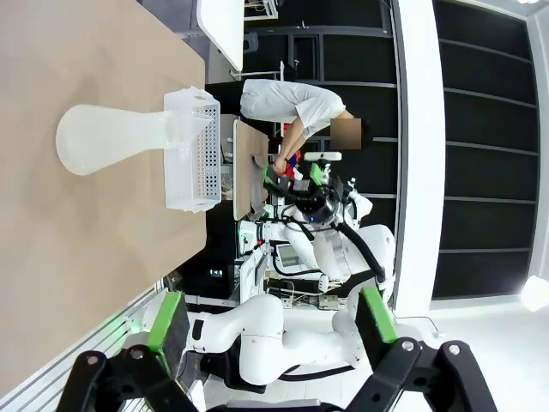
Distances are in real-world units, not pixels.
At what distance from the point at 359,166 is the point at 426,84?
165.8 centimetres

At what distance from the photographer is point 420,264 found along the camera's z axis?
430.2cm

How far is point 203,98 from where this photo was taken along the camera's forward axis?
749mm

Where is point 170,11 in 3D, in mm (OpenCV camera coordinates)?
(-900, -1757, 2219)

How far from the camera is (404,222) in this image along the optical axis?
14.113ft

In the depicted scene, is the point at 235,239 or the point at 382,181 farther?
the point at 382,181

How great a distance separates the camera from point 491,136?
397.9 cm

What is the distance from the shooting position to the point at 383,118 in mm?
4447

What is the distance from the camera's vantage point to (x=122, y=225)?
1.691 ft

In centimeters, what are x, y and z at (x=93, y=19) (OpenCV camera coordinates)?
(-28.6, -30.9, 36.8)

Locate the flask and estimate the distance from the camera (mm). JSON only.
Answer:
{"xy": [116, 138], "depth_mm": 353}

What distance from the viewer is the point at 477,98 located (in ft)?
12.83

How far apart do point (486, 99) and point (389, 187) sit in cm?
225.4

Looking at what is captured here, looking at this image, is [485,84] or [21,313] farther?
[485,84]

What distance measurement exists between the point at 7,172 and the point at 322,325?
4410mm

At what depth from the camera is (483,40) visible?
3713 millimetres

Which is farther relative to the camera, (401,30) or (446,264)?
(446,264)

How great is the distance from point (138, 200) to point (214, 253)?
1.46 m
